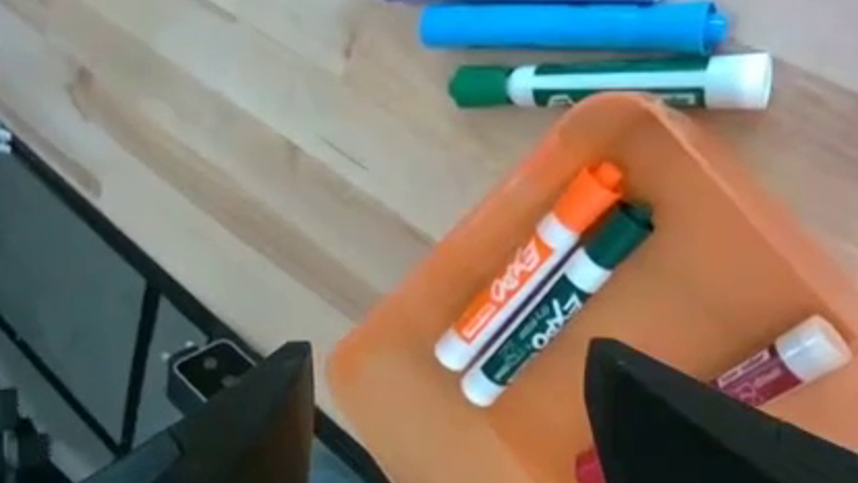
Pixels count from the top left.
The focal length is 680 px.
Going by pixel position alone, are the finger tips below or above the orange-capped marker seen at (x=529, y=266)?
Below.

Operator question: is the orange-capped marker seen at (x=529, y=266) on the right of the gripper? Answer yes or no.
Yes.

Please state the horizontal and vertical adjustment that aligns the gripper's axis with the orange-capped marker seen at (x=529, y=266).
Right: 43mm / down: 44mm.

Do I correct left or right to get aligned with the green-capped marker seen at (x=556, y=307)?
Right.

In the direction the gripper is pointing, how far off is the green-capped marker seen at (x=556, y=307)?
156mm.

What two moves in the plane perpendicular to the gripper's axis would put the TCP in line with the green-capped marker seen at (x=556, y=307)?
Right: 54mm / down: 59mm.

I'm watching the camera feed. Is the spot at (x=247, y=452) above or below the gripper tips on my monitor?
Below.

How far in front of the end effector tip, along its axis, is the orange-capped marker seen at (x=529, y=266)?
165mm.

